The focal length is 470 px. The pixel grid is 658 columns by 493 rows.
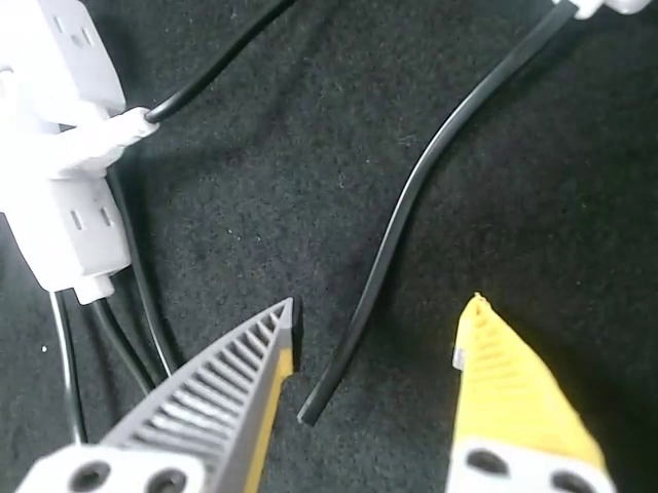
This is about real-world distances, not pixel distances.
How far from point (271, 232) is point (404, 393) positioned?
0.064 meters

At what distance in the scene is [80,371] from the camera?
0.581 ft

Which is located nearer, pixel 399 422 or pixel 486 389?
pixel 486 389

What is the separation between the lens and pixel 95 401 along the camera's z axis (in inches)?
6.83

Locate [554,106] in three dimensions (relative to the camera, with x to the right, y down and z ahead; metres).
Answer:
(0.063, -0.036, 0.125)

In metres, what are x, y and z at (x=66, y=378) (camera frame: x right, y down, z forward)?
(-0.089, 0.049, 0.166)

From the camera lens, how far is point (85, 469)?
0.072 m

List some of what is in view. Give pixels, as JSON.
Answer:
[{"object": "black cable", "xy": [391, 236]}]

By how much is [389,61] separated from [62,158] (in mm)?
106

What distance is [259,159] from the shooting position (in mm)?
156

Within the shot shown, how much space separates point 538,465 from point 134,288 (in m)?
0.144

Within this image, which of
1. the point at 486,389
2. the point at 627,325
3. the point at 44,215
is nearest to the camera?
the point at 486,389

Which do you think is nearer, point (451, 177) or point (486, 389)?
point (486, 389)

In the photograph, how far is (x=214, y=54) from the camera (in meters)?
0.166

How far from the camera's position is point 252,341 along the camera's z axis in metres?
0.108

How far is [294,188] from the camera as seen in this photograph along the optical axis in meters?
0.151

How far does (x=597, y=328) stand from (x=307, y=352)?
7.9 centimetres

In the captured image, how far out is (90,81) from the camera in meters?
0.163
